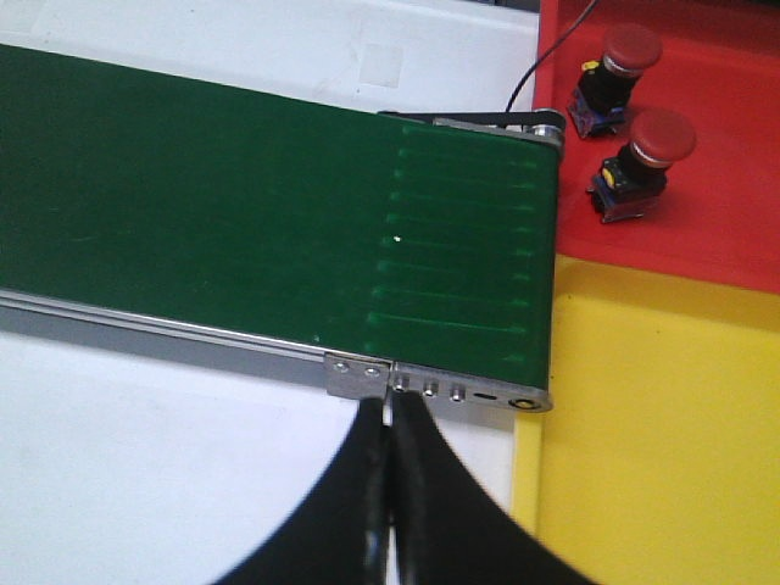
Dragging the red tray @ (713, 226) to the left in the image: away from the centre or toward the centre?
toward the centre

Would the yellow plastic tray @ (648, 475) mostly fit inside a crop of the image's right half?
yes

